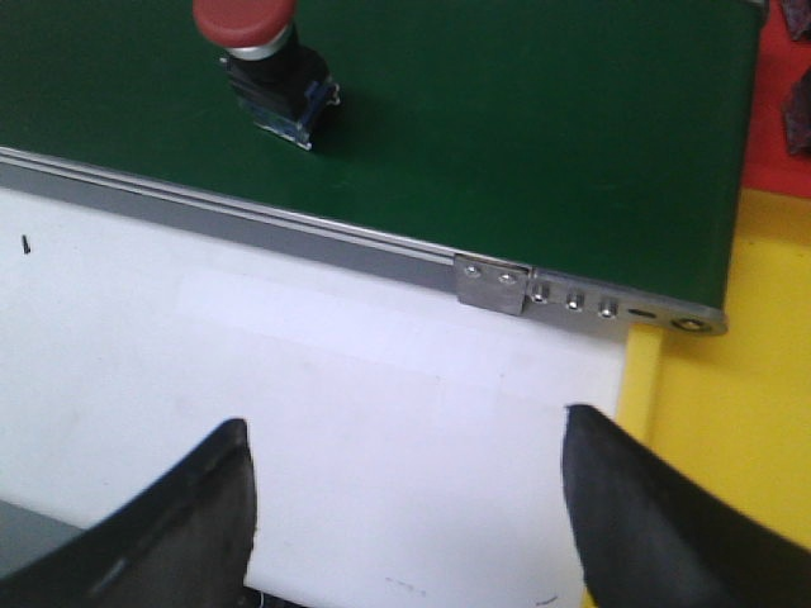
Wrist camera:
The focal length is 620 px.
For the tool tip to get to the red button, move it 62 millimeters left, 80 millimeters up and 140 millimeters forward.
